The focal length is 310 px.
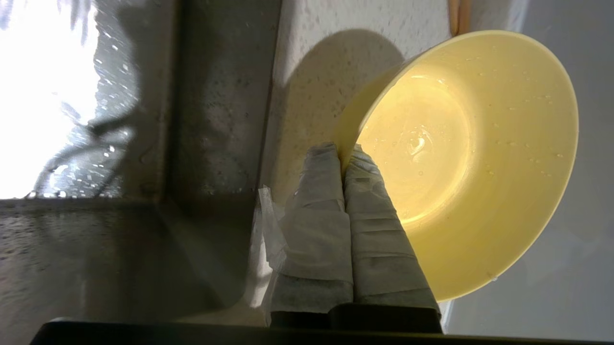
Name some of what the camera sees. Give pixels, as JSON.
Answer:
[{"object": "pale yellow-green bowl", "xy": [479, 158]}]

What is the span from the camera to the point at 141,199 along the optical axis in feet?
1.175
